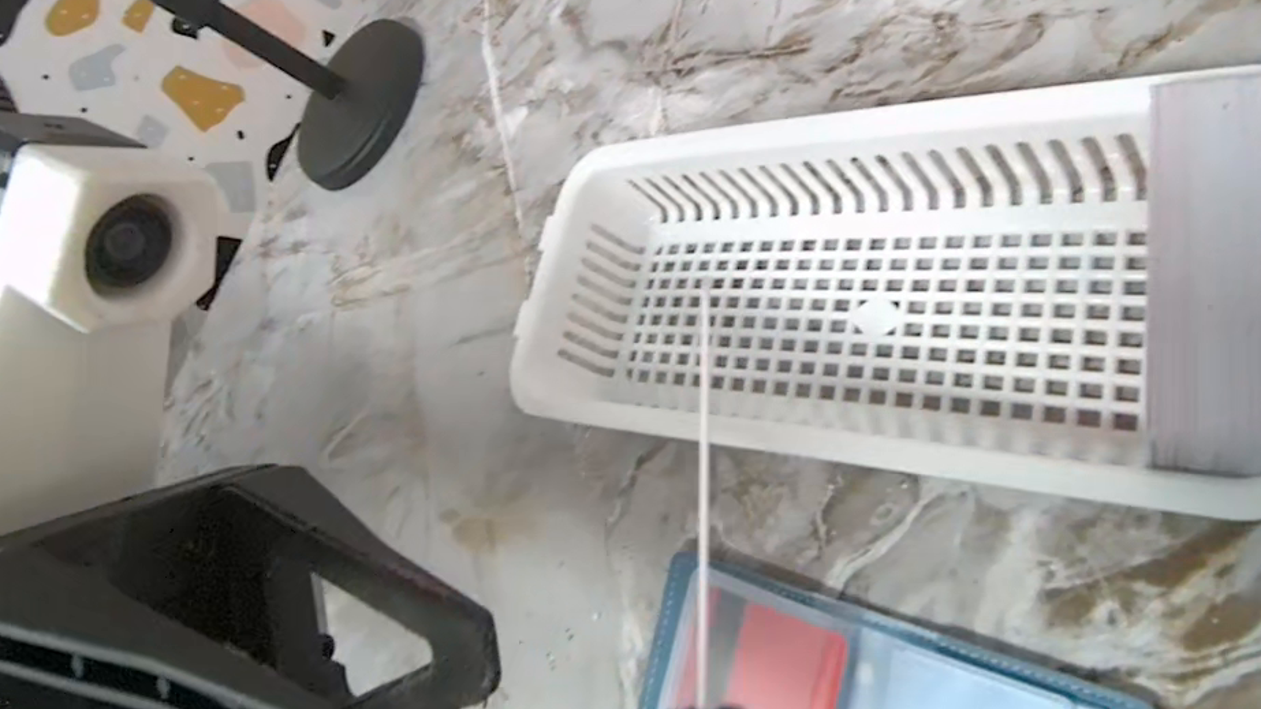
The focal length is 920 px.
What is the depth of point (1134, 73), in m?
0.294
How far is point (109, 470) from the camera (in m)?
0.210
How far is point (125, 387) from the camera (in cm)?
20.7
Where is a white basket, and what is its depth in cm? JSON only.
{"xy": [972, 213], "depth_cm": 30.7}
